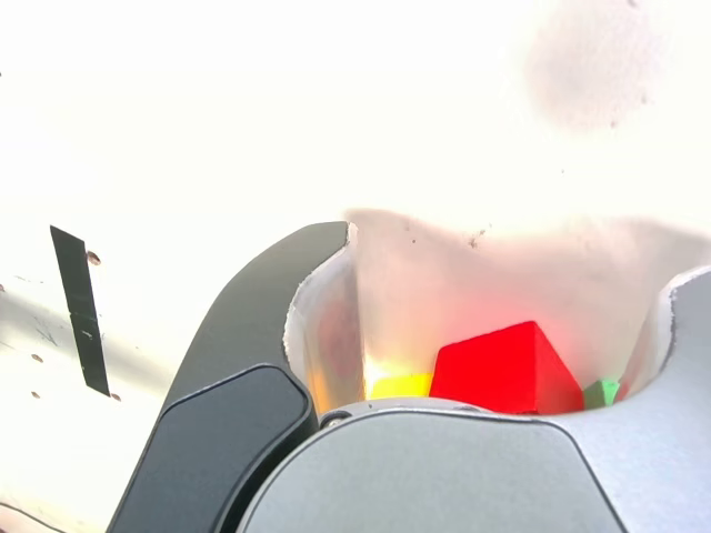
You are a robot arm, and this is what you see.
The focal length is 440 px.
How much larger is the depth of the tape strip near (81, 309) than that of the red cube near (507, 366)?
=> 0.102 meters.
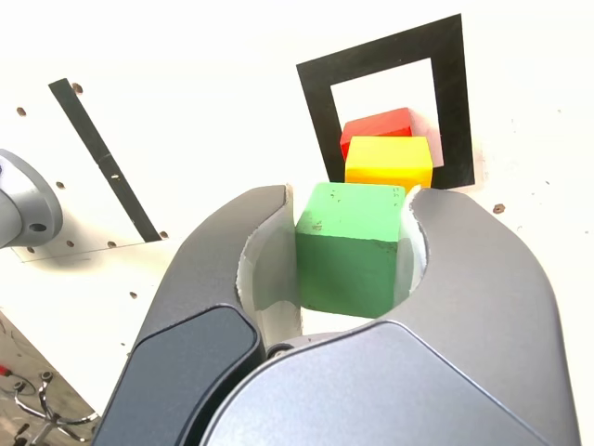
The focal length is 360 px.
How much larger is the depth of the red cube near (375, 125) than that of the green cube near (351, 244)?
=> 0.109 meters.
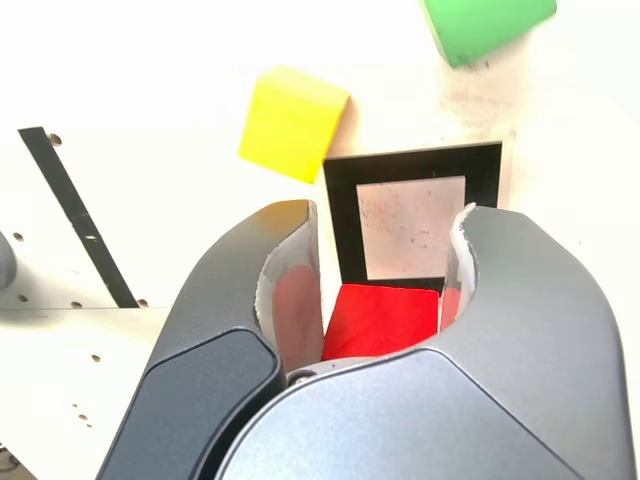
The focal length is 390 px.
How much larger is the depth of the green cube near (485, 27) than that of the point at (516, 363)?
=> 0.086 meters.
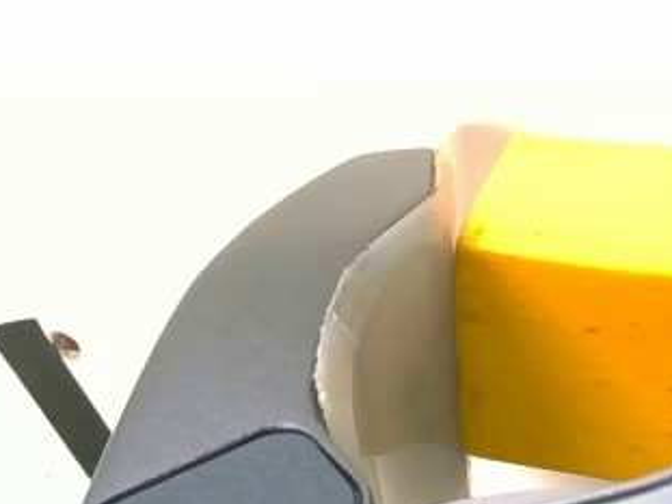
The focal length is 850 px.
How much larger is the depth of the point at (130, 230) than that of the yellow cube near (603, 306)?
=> 0.089 meters.
